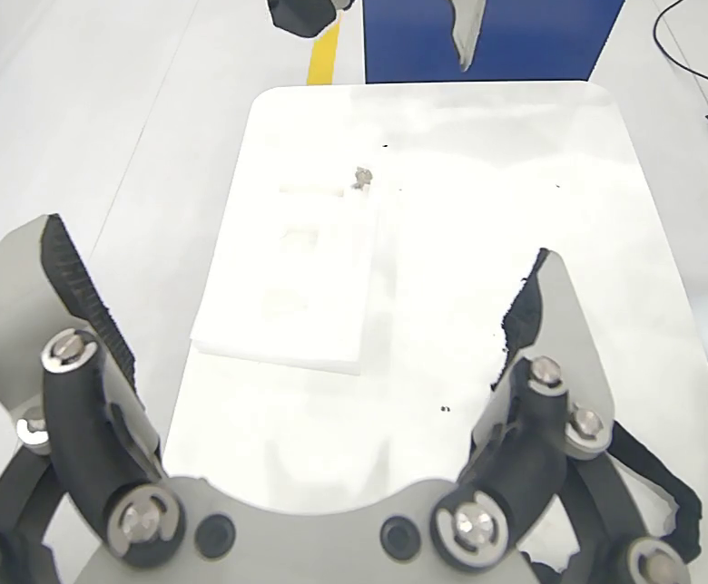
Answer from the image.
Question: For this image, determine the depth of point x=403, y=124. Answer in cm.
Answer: 68.5 centimetres

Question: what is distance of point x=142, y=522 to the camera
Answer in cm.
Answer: 5.8 centimetres

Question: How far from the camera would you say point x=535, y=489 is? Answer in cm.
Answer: 7.2 centimetres

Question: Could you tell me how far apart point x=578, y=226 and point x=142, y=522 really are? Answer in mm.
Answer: 637 millimetres

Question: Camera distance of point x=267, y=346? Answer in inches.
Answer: 19.7 inches

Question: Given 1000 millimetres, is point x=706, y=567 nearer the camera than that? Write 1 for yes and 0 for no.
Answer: 1

